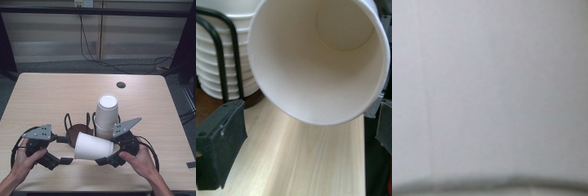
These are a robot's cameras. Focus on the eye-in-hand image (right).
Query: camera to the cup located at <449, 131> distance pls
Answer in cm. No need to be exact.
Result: 6
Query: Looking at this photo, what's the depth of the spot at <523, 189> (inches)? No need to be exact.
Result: 2
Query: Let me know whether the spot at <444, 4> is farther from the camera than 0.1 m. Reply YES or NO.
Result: NO.
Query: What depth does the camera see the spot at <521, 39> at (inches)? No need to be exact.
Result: 3
